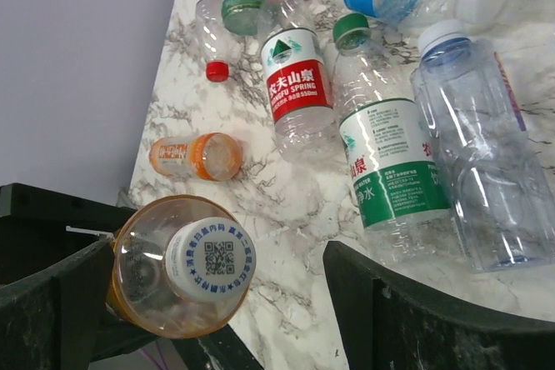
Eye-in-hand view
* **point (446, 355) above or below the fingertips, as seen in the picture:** below
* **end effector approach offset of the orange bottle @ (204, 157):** 26.0 cm
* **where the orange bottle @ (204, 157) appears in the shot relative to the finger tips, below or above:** above
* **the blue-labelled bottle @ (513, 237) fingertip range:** 20.0 cm
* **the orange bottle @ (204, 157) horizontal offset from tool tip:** 2.6 cm left
